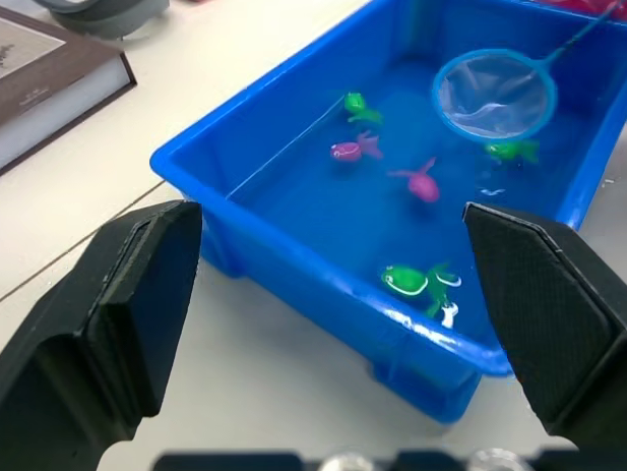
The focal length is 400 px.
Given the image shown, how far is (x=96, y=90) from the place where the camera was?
364mm

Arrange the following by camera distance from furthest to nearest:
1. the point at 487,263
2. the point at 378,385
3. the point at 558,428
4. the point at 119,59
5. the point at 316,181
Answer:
the point at 119,59 → the point at 316,181 → the point at 378,385 → the point at 487,263 → the point at 558,428

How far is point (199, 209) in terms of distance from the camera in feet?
0.31

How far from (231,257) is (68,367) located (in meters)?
0.17

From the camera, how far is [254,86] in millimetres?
237

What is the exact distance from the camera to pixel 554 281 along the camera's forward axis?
6.6cm

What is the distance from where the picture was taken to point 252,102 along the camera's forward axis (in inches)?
9.25

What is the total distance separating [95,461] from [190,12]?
20.85 inches

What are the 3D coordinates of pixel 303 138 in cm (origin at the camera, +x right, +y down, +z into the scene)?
(-0.8, -7.1, 29.0)

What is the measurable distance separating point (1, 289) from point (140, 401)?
9.97 inches

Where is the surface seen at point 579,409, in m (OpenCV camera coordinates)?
(0.043, 0.028, 0.063)

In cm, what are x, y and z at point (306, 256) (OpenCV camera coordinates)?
(-0.3, 0.9, 16.7)

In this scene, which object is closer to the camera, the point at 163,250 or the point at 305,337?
the point at 163,250

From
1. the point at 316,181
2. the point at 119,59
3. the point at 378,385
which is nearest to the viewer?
the point at 378,385

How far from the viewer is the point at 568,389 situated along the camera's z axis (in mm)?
63

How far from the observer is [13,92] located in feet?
1.10

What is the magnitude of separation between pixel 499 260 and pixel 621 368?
1.20 inches

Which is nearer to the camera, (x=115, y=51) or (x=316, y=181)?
(x=316, y=181)

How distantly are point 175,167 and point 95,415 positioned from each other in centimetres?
16.0

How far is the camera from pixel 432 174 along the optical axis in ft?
0.87

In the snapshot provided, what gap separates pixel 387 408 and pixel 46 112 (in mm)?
360

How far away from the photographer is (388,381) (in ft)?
0.65

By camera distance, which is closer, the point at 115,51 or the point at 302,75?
the point at 302,75
